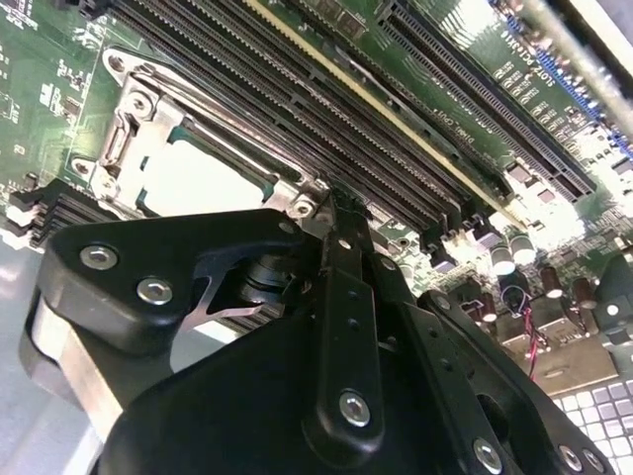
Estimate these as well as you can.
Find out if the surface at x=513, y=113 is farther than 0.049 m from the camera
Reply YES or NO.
YES
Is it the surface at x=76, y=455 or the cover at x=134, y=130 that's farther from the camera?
The surface at x=76, y=455
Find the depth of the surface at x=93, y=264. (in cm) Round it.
Roughly 7 cm
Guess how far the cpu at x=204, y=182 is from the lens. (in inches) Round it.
Roughly 6 in
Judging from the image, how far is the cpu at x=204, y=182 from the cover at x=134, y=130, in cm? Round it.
Roughly 3 cm
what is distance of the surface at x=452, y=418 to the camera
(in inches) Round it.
Roughly 3 in
